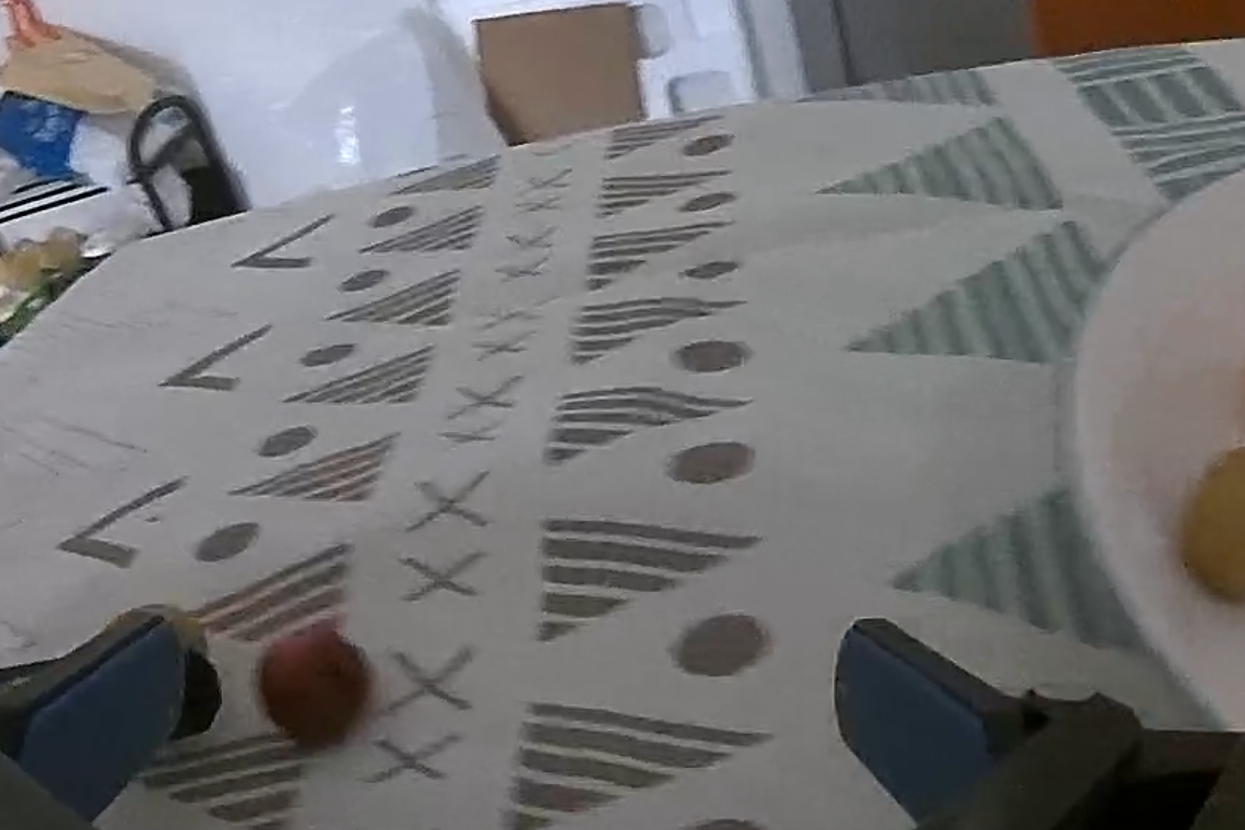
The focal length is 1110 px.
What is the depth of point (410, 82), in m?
1.58
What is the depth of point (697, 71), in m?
1.63
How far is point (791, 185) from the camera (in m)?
0.36
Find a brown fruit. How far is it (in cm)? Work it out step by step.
Pixel: (311, 676)
Edges: (275, 642), (354, 726)
Size in the image = √((354 − 275)² + (726 − 642)²) = 115 px
Real size ≈ 2.5 cm
Depth = focal length × real size ÷ size in the image = 1110 × 2.5 ÷ 115 = 24.1 cm
